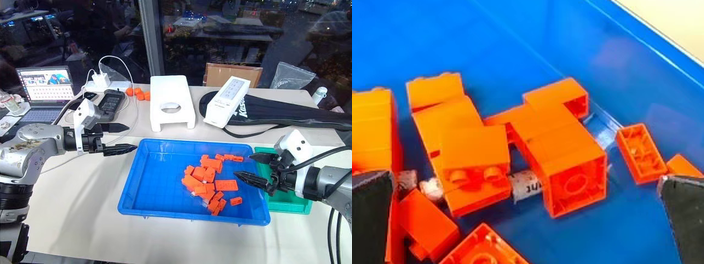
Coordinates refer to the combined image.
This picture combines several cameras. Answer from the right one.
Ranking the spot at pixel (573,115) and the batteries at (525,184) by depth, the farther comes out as the spot at pixel (573,115).
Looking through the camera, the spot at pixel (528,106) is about 237 mm away.
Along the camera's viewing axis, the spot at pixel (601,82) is 246 mm out.
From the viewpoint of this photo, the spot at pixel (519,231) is 212 mm away.
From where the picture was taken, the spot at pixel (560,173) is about 201 mm away.
